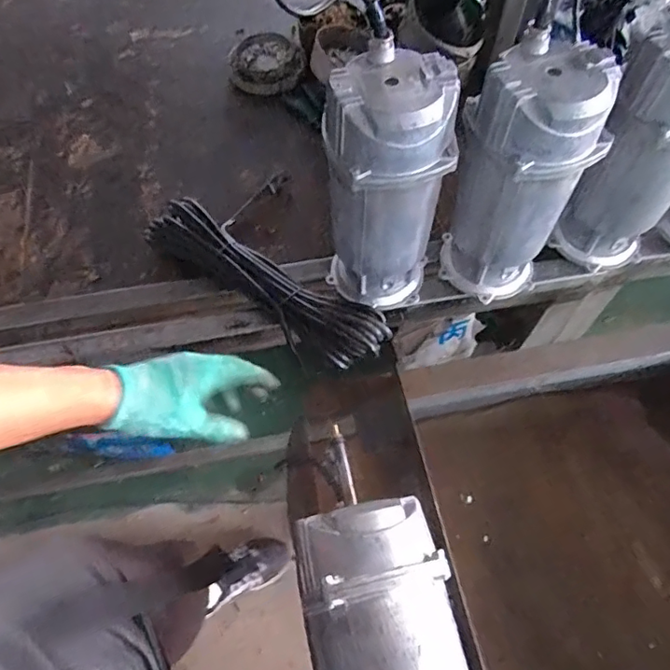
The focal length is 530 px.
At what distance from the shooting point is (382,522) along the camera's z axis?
1.536 feet

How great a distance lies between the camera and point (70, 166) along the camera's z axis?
878mm

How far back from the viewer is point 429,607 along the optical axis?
444 millimetres

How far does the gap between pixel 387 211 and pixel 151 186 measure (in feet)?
1.506

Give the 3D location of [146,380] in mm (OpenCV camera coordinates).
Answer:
(-169, 41, 480)

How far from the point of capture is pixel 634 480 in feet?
2.389

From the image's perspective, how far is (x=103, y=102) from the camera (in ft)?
3.131

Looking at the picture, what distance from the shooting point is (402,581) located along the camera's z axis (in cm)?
44.3

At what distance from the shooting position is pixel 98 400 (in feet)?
1.486

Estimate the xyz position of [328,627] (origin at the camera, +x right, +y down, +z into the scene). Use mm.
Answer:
(-5, 244, 445)

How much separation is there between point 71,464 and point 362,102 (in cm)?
135.4

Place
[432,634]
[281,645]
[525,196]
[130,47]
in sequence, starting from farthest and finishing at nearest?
[281,645]
[130,47]
[525,196]
[432,634]

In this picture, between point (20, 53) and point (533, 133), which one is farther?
point (20, 53)

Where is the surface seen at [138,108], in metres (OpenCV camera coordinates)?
(-0.345, -0.397, 0.937)

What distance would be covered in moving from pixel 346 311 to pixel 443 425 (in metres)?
0.229

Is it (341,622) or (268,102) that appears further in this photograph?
(268,102)

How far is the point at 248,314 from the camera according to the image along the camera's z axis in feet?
2.356

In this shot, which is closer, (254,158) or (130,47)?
(254,158)

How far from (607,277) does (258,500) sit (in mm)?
984

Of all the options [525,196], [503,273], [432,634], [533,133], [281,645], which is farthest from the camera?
[281,645]

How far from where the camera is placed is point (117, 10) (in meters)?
1.075

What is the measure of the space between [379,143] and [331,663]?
45.0cm

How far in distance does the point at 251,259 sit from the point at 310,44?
18.66 inches
